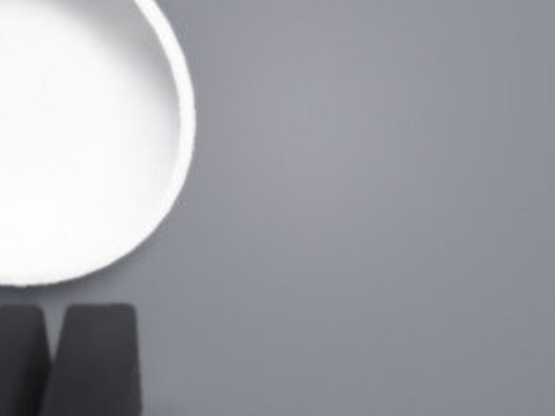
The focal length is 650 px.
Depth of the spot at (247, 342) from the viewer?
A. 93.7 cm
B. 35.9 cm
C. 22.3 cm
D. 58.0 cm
C
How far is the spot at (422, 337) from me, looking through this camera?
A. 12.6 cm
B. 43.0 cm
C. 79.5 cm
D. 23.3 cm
D
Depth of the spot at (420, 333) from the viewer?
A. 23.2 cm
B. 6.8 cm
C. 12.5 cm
A
